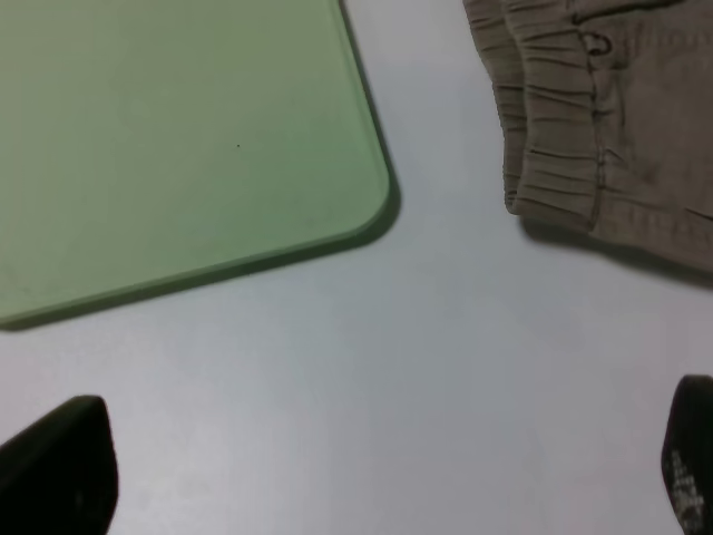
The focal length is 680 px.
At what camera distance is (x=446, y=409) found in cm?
33.1

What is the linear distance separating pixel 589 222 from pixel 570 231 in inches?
0.98

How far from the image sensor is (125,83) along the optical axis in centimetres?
43.5

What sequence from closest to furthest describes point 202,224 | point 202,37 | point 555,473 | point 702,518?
point 702,518
point 555,473
point 202,224
point 202,37

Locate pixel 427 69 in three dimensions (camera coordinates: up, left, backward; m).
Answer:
(0.121, -0.044, -0.424)

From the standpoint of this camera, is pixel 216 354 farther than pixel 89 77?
No

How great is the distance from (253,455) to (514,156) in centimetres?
20.7

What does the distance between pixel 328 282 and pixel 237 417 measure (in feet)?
0.276

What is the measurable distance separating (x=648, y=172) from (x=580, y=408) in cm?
14.1

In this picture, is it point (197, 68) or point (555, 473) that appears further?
point (197, 68)

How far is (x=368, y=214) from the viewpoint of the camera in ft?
1.230

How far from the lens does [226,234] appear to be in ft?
1.246

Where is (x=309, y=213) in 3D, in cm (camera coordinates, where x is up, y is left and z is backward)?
(2.9, 2.7, -38.1)

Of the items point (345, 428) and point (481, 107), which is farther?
point (481, 107)

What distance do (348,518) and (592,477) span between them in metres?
0.113

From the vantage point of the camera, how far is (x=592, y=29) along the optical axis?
16.50 inches

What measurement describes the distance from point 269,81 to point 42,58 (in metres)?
0.156

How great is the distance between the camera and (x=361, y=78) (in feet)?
1.396

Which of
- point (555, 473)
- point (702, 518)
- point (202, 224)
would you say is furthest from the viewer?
point (202, 224)

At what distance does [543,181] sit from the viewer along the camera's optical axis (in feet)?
1.159

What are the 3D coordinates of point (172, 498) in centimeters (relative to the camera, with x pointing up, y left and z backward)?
(-11.1, 8.8, -32.5)

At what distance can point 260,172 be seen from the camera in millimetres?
396

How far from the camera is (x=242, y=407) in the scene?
0.341m
